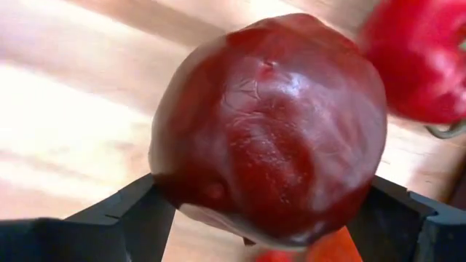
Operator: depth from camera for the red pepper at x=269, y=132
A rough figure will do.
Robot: The red pepper at x=269, y=132 sits about 6 cm away.
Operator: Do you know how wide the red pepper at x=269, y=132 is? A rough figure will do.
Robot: roughly 7 cm
